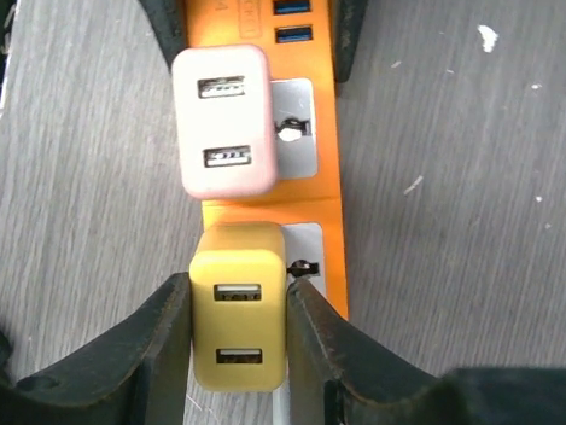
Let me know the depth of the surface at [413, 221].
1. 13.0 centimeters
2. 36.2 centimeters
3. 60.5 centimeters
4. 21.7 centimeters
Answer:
4
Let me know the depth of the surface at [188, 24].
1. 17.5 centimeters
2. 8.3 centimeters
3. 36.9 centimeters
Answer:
1
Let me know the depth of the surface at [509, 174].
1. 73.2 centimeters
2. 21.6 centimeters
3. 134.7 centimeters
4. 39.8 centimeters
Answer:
2
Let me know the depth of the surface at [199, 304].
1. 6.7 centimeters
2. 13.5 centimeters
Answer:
2
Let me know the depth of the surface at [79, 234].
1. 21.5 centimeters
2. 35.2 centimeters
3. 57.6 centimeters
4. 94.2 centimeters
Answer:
1
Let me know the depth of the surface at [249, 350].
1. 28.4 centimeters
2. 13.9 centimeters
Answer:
2
